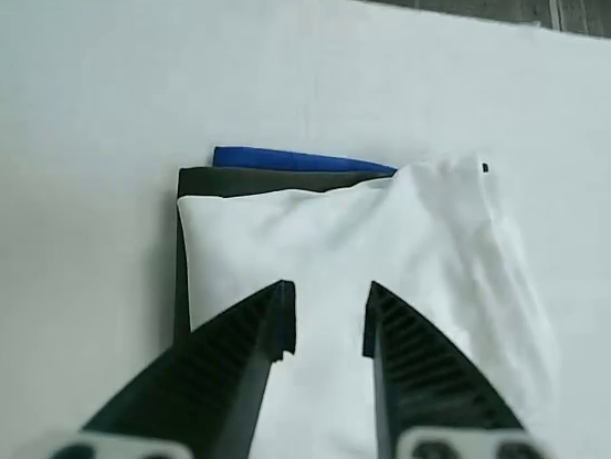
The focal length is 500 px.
Pixel (x=585, y=231) appears at a camera distance of 0.321 metres.
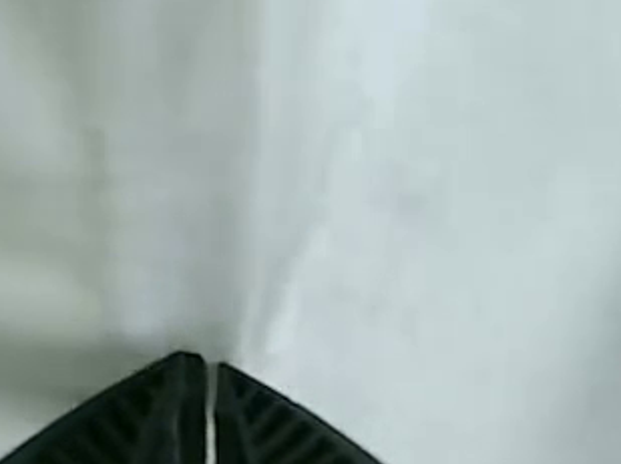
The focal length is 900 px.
Pixel (x=547, y=177) appears at a camera distance of 0.116 metres.
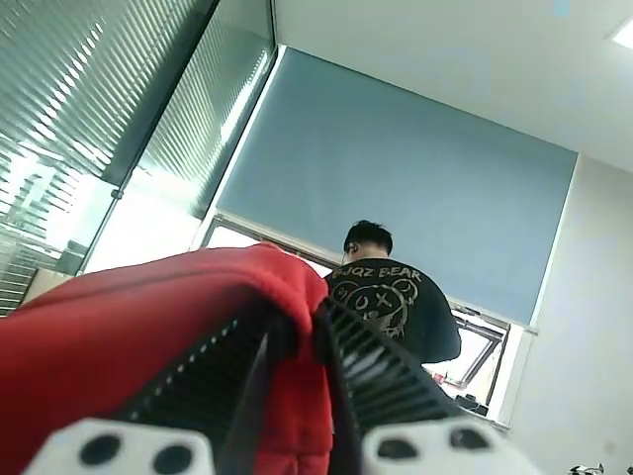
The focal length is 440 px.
Pixel (x=407, y=258) appears at a camera distance of 2.467 metres.
